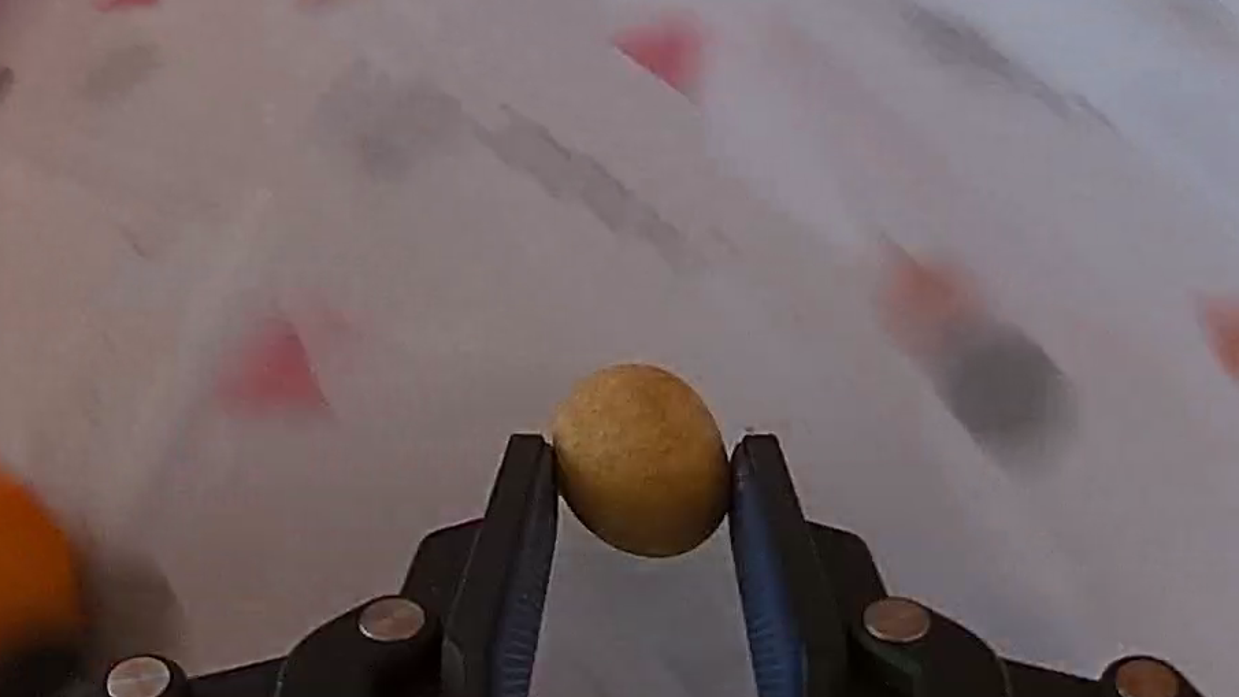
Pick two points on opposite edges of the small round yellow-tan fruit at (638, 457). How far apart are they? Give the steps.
Real span ≈ 3.0 cm
Opposite edges: (598, 370), (683, 554)
Apparent span = √((683 − 598)² + (554 − 370)²) = 203 px
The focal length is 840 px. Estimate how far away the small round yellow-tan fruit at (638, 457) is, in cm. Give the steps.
Distance from the camera = focal length × real span / apparent span = 840 × 3.0 / 203 = 12.4 cm
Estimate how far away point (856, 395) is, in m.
0.16
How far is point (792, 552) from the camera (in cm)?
9.0
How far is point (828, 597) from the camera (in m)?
0.08
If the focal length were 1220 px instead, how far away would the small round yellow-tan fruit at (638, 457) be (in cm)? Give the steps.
Distance from the camera = focal length × real span / apparent span = 1220 × 3.0 / 203 = 18.0 cm
